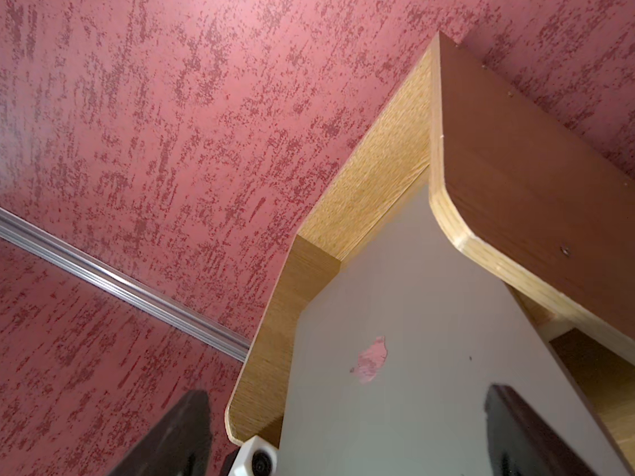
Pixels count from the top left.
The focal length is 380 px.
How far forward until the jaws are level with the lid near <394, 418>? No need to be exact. 3 inches in the pointing direction.
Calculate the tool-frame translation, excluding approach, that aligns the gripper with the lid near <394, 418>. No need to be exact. 1 inch right and 5 inches down, then it's aligned.
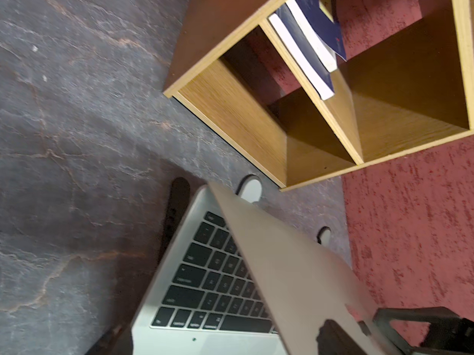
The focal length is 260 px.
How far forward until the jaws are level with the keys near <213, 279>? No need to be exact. 5 inches in the pointing direction.
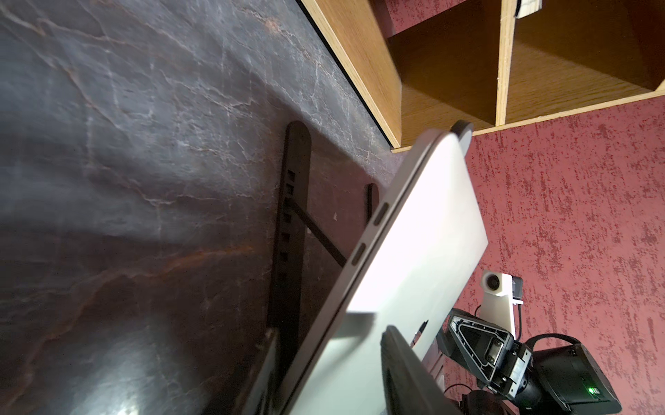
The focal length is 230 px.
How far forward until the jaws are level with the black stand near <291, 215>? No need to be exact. 4 inches in the pointing direction.
